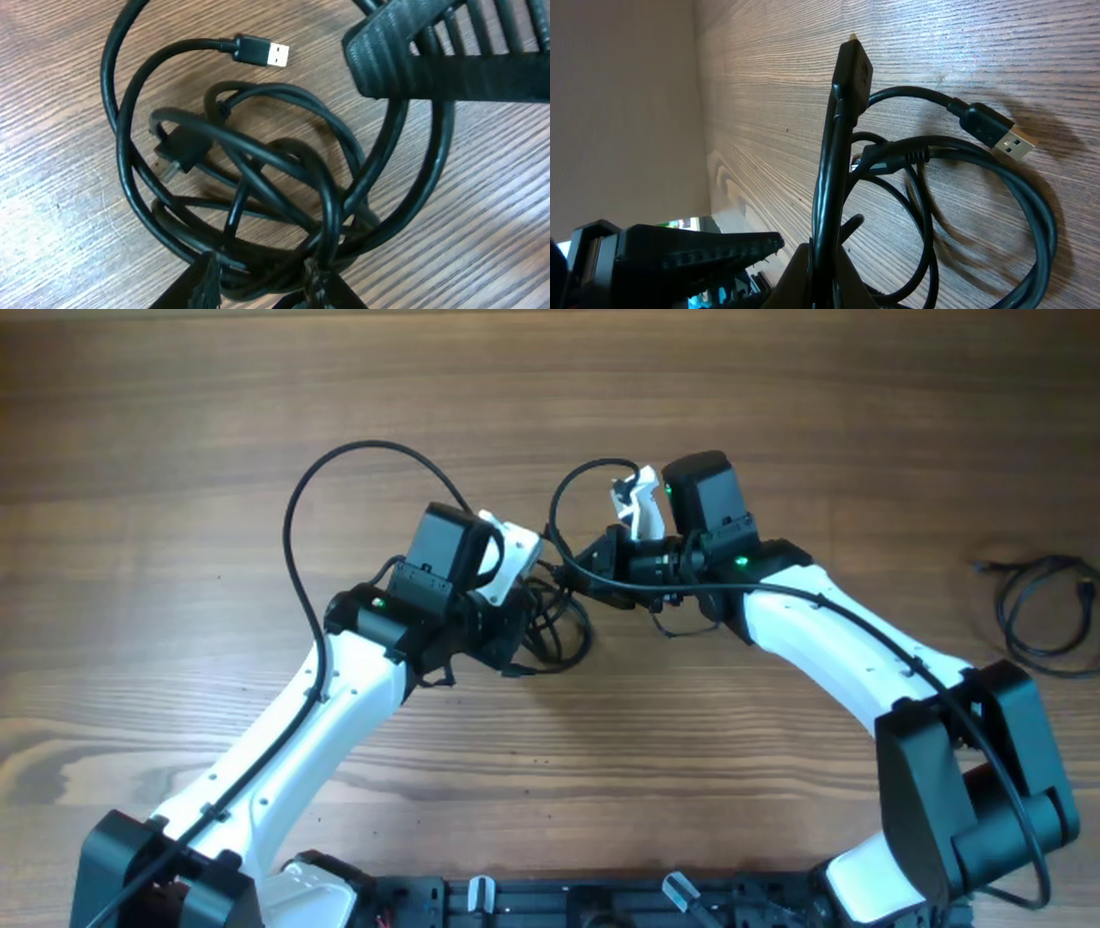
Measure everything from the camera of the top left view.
Q: depth of the point at (249, 98)
Use a full sentence.
A: From the lens, the point at (249, 98) is about 0.20 meters away.
Q: Which one is closer to the lens, the point at (360, 134) or the point at (374, 170), in this image? Use a full sentence.
A: Between the point at (360, 134) and the point at (374, 170), the lens is nearest to the point at (374, 170).
Q: Please give distance of the point at (374, 170) from the point at (429, 215). Use a full sentence.
A: The real-world distance between the point at (374, 170) and the point at (429, 215) is approximately 0.15 meters.
Q: quick check: the point at (76, 278) or the point at (429, 215) closer to cam? Use a full sentence.
A: Depth-wise, of the point at (76, 278) and the point at (429, 215), the nearer is the point at (76, 278).
Q: Looking at this photo, what's the depth of the point at (79, 291)? Use a full sentence.
A: Relative to the camera, the point at (79, 291) sits at a depth of 0.18 meters.
Q: Can you tell how far the point at (415, 279) is from the camera? Use a full sentence.
A: The camera is separated from the point at (415, 279) by 0.22 meters.
Q: distance from the point at (415, 279) to the point at (79, 291)? Use a full sentence.
A: Taking depth into account, the point at (415, 279) and the point at (79, 291) are 0.21 meters apart.
Q: Measure how far the point at (76, 278) and the point at (249, 98) are from each other. Use a full sentence.
A: Measured in 3D, the distance from the point at (76, 278) to the point at (249, 98) is 0.14 meters.
